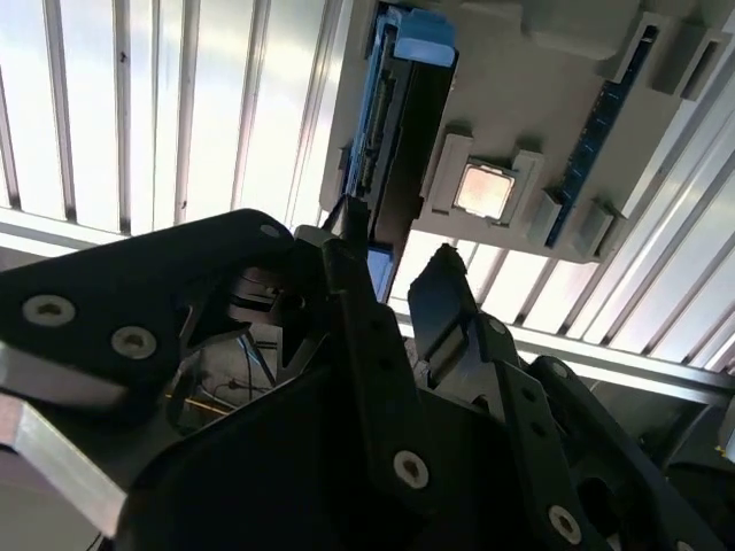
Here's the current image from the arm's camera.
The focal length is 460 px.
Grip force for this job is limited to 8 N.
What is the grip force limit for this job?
8 N
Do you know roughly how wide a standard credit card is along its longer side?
About 8.6 cm
Estimate how far from the lens the spot near (396, 138) is. In inches, please.
6
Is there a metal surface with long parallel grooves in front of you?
Yes, there is.
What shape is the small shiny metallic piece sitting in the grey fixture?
Roughly square
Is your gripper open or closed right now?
Open
